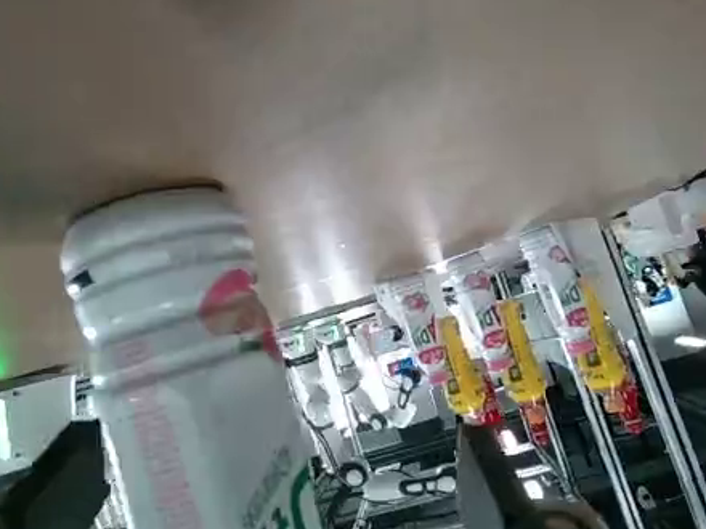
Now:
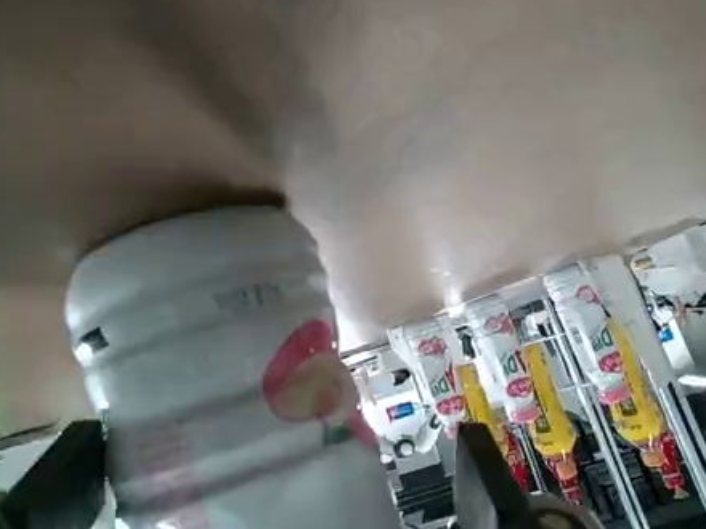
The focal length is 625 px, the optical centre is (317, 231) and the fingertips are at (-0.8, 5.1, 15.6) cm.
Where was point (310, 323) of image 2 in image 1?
[234, 270]
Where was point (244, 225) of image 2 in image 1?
[188, 202]
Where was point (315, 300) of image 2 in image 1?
[238, 254]
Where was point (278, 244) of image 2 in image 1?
[212, 215]
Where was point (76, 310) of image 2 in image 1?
[68, 260]
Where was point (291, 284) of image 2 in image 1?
[220, 243]
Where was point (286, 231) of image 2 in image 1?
[218, 206]
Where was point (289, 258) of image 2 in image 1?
[219, 225]
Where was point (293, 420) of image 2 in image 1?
[218, 334]
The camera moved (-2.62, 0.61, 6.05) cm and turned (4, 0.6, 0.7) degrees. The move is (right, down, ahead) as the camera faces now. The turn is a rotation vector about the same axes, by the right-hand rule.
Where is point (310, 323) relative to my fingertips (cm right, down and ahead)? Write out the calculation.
Same point in image 1: (234, 270)
Lens distortion: small
Corrected for the turn = (234, 270) rotated by (-4, -0.6, -0.7) degrees = (227, 315)
Shift in x = 227 - 310 = -83 px
Pixels from centre = 227 - 317 = -90 px
Depth = (focal length * move right - pixels from centre * move ahead) / shift = (625 * (-2.62) - (-90) * 6.05) / (-83) = (-1637.5 - (-544.5)) / (-83) = -1093 / (-83) = 13.2 cm
Right of the camera = (x - centre x) * depth / focal length = (310 - 317) * 13.2 / 625 = -0.1 cm
Down from the camera = (y - centre y) * depth / focal length = (323 - 231) * 13.2 / 625 = 1.9 cm
From the fingertips = (right, down, depth) - fingertips = (-0.1, 1.9, 13.2) - (-0.8, 5.1, 15.6) = (0.7, -3.2, -2.4) cm
Between the fingers? no
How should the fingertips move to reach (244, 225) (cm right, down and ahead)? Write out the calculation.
Same point in image 1: (188, 202)
Lens distortion: small
Corrected for the turn = (188, 202) rotated by (-4, -0.6, -0.7) degrees = (181, 247)
Shift in x = 181 - 244 = -63 px
Pixels from centre = 181 - 317 = -136 px
Depth = (focal length * move right - pixels from centre * move ahead) / shift = (625 * (-2.62) - (-136) * 6.05) / (-63) = (-1637.5 - (-822.8)) / (-63) = -814.7 / (-63) = 12.9 cm
Right of the camera = (x - centre x) * depth / focal length = (244 - 317) * 12.9 / 625 = -1.5 cm
Down from the camera = (y - centre y) * depth / focal length = (225 - 231) * 12.9 / 625 = -0.1 cm
From the fingertips = (right, down, depth) - fingertips = (-1.5, -0.1, 12.9) - (-0.8, 5.1, 15.6) = (-0.7, -5.2, -2.7) cm
Between the fingers? no
